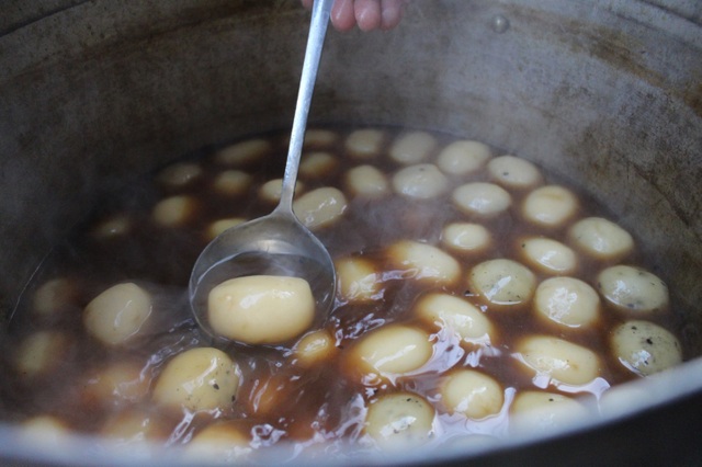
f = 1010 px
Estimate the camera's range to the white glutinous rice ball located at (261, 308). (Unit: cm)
54.4 centimeters.
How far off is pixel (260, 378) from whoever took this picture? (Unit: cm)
54.2 centimeters.
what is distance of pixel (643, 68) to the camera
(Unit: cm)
62.6 centimeters.
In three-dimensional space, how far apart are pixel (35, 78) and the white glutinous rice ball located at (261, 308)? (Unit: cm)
20.3 centimeters.
